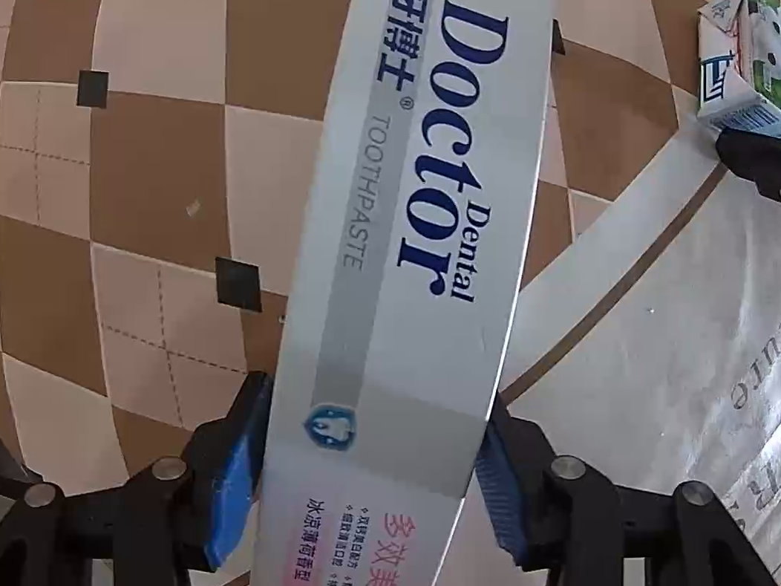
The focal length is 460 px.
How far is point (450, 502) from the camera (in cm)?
9.3
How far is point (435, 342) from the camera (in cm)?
9.3
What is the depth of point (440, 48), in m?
0.092
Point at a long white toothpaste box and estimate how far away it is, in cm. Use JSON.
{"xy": [418, 217], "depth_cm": 9.2}
